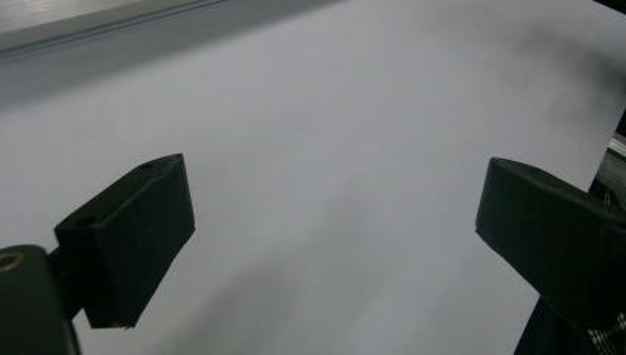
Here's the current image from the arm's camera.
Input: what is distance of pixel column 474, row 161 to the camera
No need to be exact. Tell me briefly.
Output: The z-distance from the camera to pixel column 474, row 161 is 21 centimetres.
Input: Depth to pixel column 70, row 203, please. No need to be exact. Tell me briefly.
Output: The estimated depth of pixel column 70, row 203 from the camera is 14 centimetres.
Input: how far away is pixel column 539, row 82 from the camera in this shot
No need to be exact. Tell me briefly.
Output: The estimated depth of pixel column 539, row 82 from the camera is 29 centimetres.
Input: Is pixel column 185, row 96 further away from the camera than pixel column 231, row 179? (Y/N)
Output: Y.
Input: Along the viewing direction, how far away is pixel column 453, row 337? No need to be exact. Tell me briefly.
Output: In this image, the depth of pixel column 453, row 337 is roughly 14 centimetres.
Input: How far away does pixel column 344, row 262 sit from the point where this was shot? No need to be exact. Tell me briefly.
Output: The distance between the lens and pixel column 344, row 262 is 15 centimetres.
